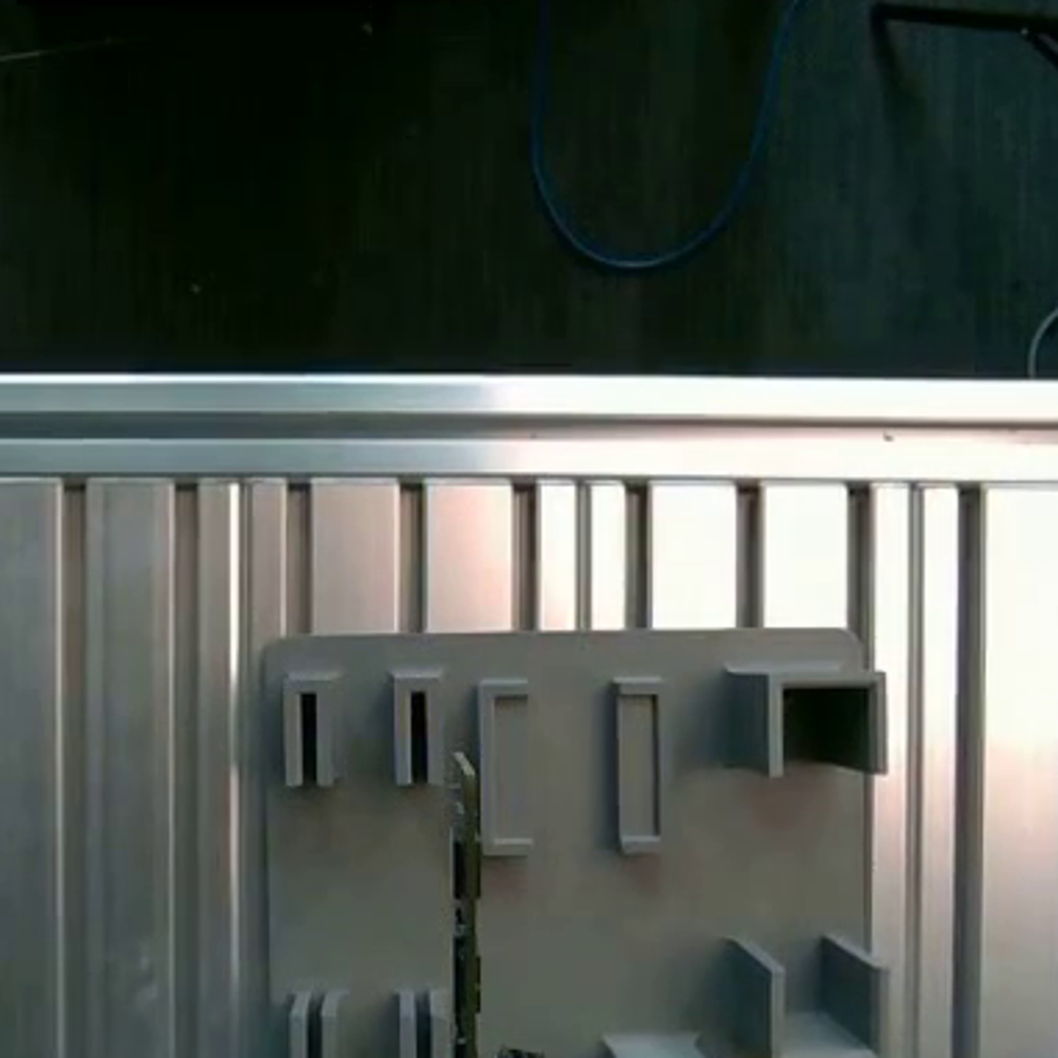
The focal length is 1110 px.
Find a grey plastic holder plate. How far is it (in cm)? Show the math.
Pixel: (651, 851)
Endpoints: (270, 928), (865, 928)
Size in pixels = 865 − 270 = 595 px
Physical size ≈ 20.7 cm
Distance = focal length × physical size ÷ size in pixels = 1110 × 20.7 ÷ 595 = 38.6 cm
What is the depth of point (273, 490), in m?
0.385
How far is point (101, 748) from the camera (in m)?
0.385
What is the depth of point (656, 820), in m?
0.372
